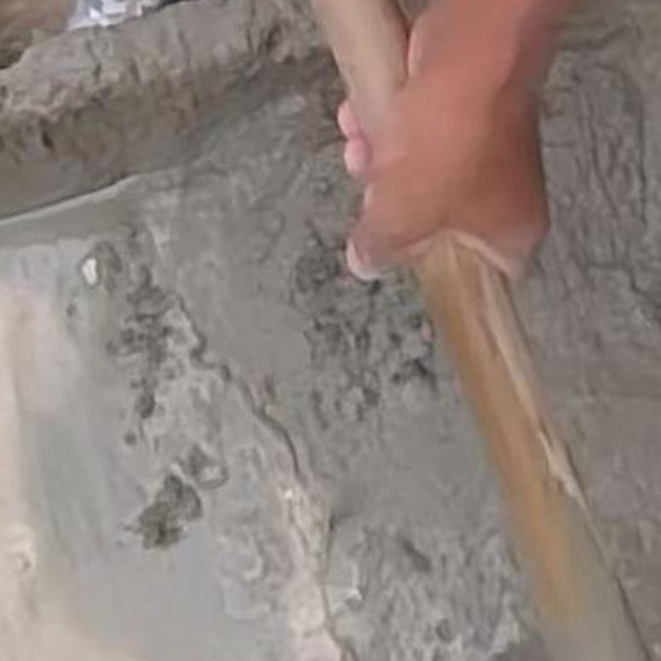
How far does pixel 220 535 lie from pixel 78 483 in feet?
0.36

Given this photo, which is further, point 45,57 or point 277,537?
point 277,537

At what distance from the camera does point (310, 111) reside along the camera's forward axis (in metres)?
0.91

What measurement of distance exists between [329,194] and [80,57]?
20.0 cm

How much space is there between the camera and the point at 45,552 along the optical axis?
0.93 meters

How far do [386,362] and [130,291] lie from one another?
0.20 meters

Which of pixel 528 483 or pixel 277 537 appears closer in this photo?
pixel 528 483

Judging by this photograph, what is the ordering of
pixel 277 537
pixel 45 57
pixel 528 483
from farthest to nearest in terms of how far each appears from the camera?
pixel 277 537 → pixel 45 57 → pixel 528 483

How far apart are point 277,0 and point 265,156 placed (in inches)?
5.66

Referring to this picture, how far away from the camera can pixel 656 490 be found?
0.90 m

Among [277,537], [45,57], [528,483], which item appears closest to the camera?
[528,483]

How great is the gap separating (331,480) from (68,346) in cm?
21.4

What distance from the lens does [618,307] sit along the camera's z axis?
904mm

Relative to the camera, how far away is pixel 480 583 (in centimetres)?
89.0

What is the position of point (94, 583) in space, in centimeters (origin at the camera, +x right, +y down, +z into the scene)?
(-16.7, 17.9, 92.5)

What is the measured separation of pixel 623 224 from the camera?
90.5 centimetres

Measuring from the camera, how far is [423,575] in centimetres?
89.7

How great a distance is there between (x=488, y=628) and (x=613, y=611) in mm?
319

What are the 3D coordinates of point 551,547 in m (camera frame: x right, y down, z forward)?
(0.099, 0.097, 0.570)

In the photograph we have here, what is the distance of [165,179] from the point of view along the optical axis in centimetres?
94.7

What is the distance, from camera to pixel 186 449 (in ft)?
2.99

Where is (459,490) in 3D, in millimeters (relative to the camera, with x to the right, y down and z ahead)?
(90, 111, 891)
